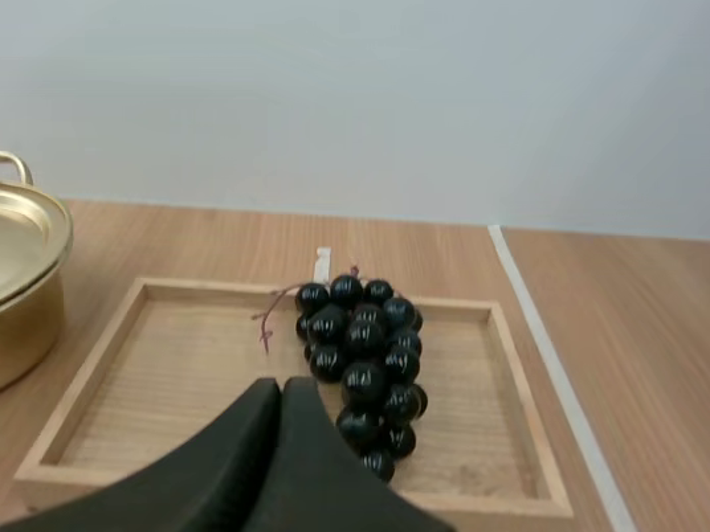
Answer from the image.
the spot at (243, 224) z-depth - 476 mm
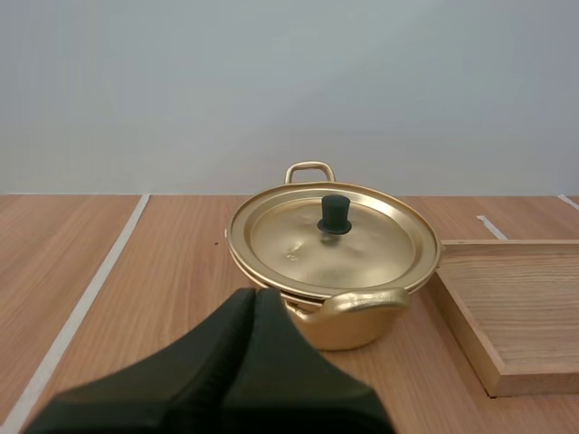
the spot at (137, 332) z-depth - 282 mm
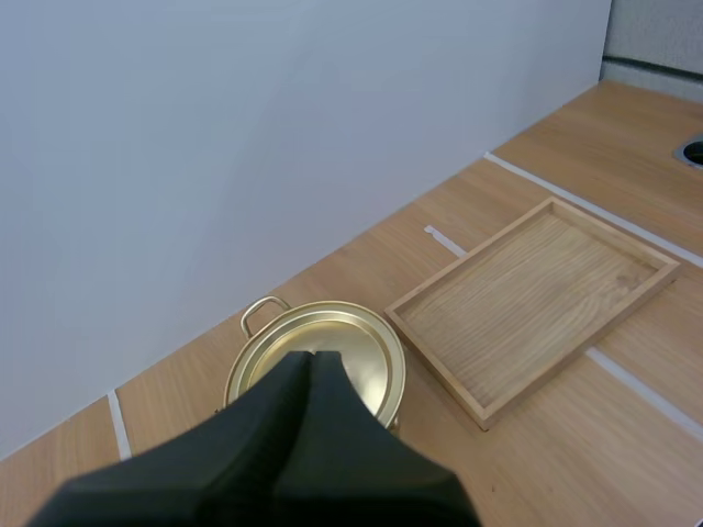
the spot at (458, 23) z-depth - 498 mm
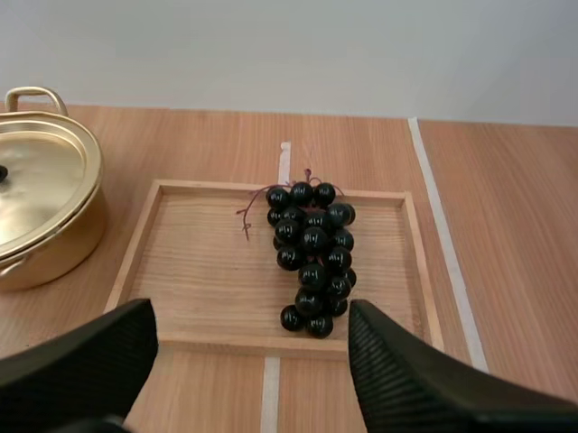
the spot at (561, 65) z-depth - 392 mm
